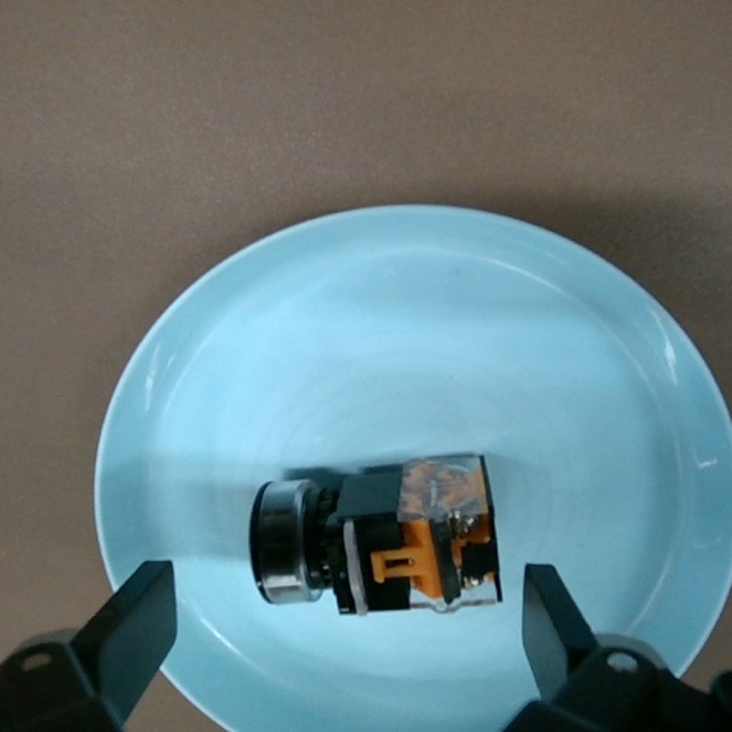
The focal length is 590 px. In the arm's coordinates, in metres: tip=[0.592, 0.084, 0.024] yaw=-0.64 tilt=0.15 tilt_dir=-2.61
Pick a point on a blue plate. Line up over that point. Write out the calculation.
Blue plate: pixel (372, 336)
Going straight down, the gripper lands at: (349, 595)
Offset right in the picture ≈ 0.006 m
Offset up in the picture ≈ 0.069 m
Picture right, in the arm's axes = (cos(yaw), sin(yaw)) = (cos(-0.64), sin(-0.64)) = (0.802, -0.597)
Picture up, in the arm's axes = (-sin(yaw), cos(yaw)) = (0.597, 0.802)
Move = offset right × picture right + offset up × picture up = 0.006 × (0.802, -0.597) + 0.069 × (0.597, 0.802) = (0.046, 0.052) m
New position = tip + move = (0.592, 0.084) + (0.046, 0.052) = (0.638, 0.136) m
Distance to move = √(0.046² + 0.052²) = 0.069 m
Lined up to begin with (within 0.02 m)? 0.069 ≥ 0.02, so no
